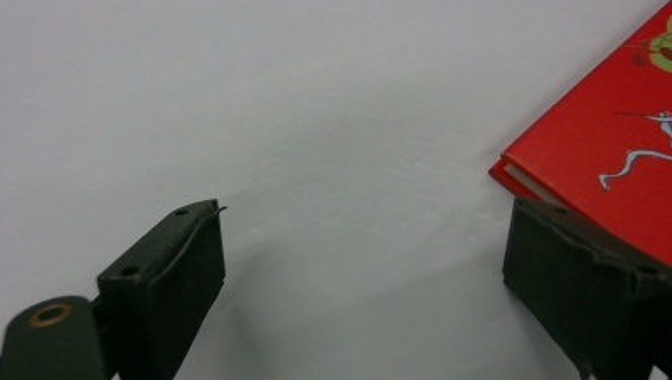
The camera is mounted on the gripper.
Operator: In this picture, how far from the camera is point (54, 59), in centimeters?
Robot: ~15.7 centimeters
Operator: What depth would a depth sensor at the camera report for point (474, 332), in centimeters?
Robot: ~9.6 centimeters
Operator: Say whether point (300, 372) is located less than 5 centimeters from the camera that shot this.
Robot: no
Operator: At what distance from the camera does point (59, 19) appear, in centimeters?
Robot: ~16.9 centimeters
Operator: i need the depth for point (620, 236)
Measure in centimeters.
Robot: ~9.3 centimeters
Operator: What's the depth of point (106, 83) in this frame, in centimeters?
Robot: ~14.8 centimeters
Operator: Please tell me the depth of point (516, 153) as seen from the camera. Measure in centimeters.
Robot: ~10.5 centimeters
